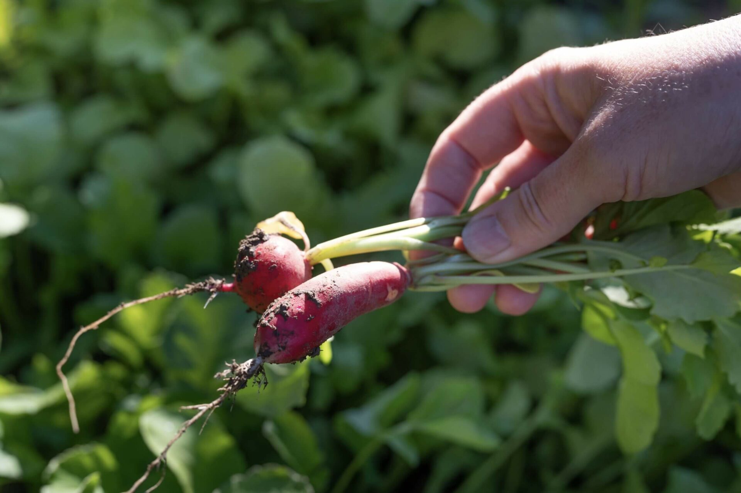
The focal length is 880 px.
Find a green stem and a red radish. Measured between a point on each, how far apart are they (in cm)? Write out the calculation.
Green stem: pixel (542, 276), depth ≈ 35.2 cm
Red radish: pixel (324, 307), depth ≈ 32.6 cm
Difference in the image plane ≈ 8.6 cm
Depth difference = 35.2 - 32.6 = 2.6 cm
Straight-line distance = √(difference in the image plane² + depth difference²) = √(8.6² + 2.6²) = 9.0 cm
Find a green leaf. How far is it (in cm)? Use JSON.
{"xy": [636, 390], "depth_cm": 37.4}
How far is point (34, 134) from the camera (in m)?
0.544
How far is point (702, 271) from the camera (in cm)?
34.1
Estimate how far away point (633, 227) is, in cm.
36.2
